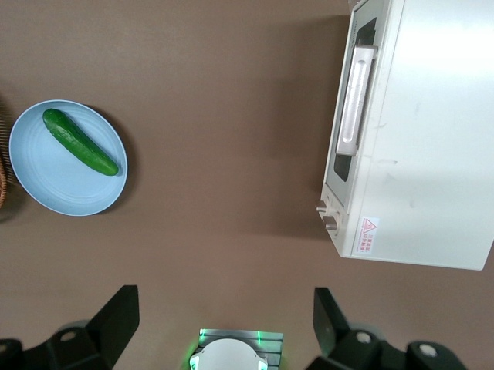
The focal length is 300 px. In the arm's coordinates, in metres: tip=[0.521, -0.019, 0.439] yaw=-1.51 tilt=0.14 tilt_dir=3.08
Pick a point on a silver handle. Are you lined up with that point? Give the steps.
Silver handle: pixel (364, 53)
Going straight down, the gripper lands at: (250, 152)
Gap right in the picture ≈ 0.144 m
Gap up in the picture ≈ 0.149 m
Picture right, in the arm's axes = (cos(yaw), sin(yaw)) = (cos(-1.51), sin(-1.51)) = (0.061, -0.998)
Picture up, in the arm's axes = (-sin(yaw), cos(yaw)) = (0.998, 0.061)
Move = gap right × picture right + gap up × picture up = 0.144 × (0.061, -0.998) + 0.149 × (0.998, 0.061) = (0.157, -0.135) m
New position = tip + move = (0.521, -0.019) + (0.157, -0.135) = (0.678, -0.154) m
Distance to move = √(0.157² + (-0.135)²) = 0.207 m
Lined up (within 0.02 m)? 0.207 ≥ 0.02, so no
